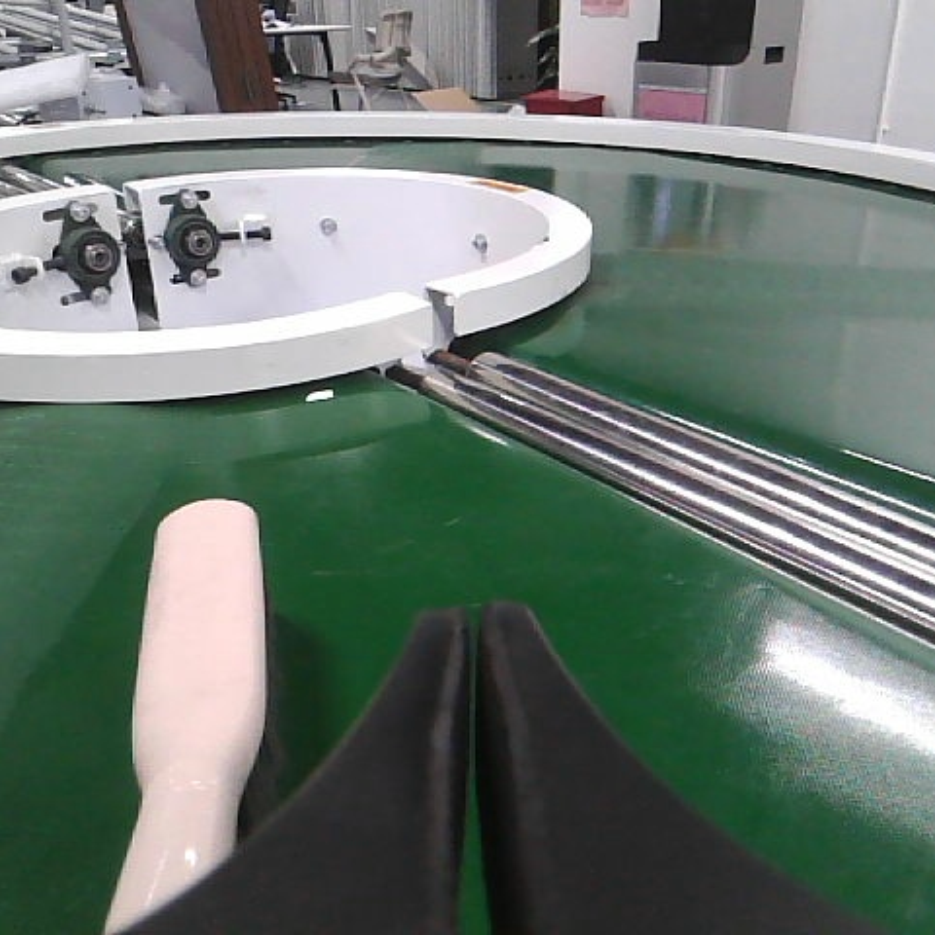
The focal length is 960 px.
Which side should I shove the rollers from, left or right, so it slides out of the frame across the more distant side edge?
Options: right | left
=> right
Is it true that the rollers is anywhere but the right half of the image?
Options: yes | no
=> no
